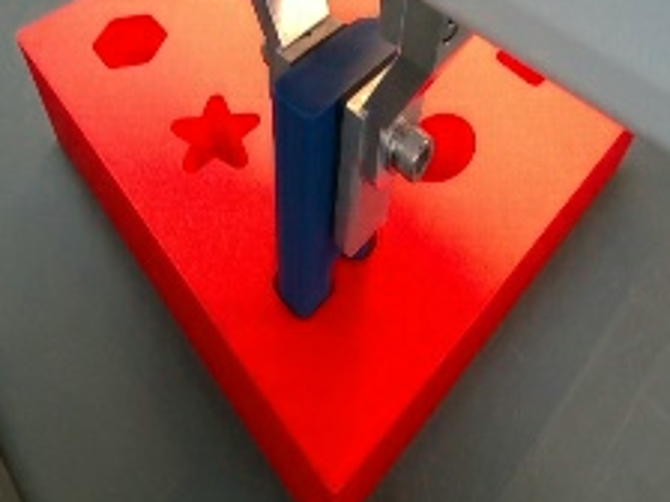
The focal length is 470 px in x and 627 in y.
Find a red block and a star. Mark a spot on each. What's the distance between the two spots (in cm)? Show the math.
Red block: at (127, 70), depth ≈ 21.8 cm
Star: at (219, 132), depth ≈ 20.7 cm
Offset in the image plane ≈ 5.2 cm
Depth offset = 21.8 - 20.7 = 1.1 cm
Straight-line distance = sqrt(offset in the image plane^2 + depth offset^2) = sqrt(5.2^2 + 1.1^2) = 5.3 cm
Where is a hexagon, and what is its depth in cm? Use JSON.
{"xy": [127, 40], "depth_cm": 24.2}
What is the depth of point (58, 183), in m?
0.254
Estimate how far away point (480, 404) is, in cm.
19.9
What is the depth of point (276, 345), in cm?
15.5
